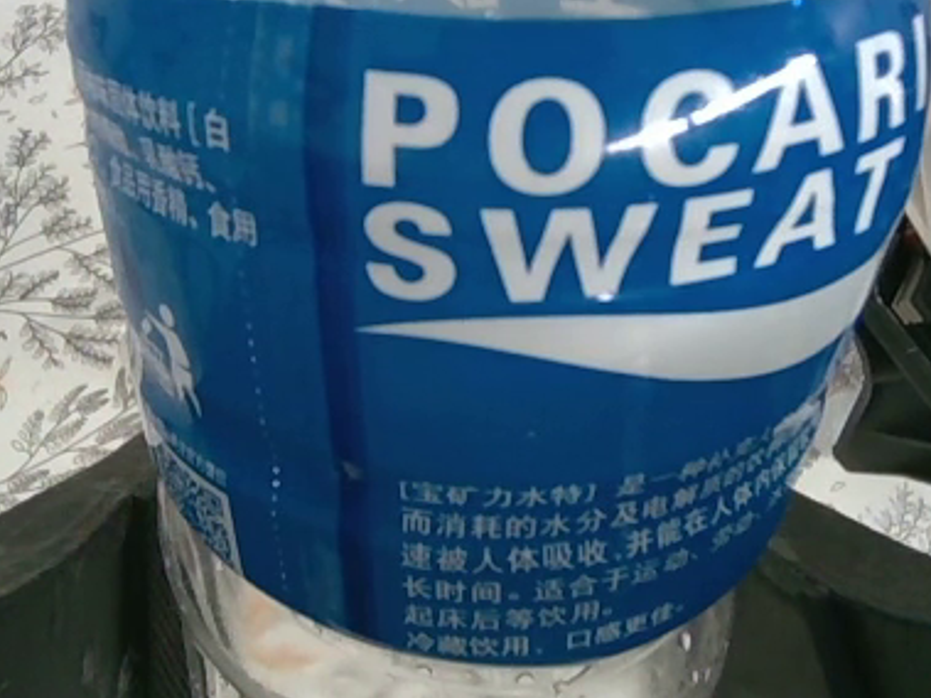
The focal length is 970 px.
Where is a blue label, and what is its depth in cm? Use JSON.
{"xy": [490, 296], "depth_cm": 5.2}
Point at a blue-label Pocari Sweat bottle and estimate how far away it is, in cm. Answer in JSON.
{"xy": [499, 15], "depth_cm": 4.8}
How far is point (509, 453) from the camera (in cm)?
5.7
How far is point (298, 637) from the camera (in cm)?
7.5
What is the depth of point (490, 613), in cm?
6.4
